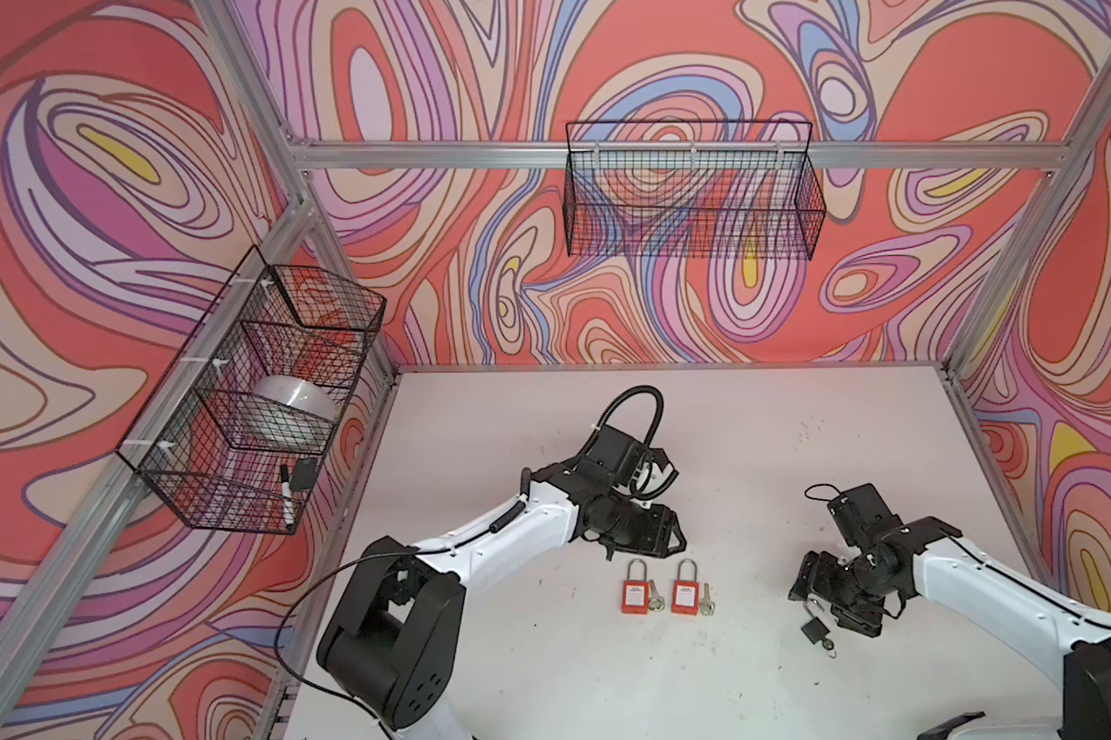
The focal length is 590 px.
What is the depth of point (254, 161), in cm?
85.9
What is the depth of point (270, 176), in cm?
89.6
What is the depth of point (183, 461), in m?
0.672
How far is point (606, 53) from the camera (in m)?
0.844
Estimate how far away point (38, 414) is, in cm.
54.5
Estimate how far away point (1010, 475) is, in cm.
111.1
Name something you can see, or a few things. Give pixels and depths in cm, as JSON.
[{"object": "white tape roll", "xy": [280, 410], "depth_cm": 70.4}]
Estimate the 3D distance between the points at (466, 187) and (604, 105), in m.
0.266
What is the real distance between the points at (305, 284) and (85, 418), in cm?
42.6
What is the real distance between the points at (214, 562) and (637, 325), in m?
0.795
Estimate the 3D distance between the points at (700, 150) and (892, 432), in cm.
62.6
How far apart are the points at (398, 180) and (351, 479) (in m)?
0.540
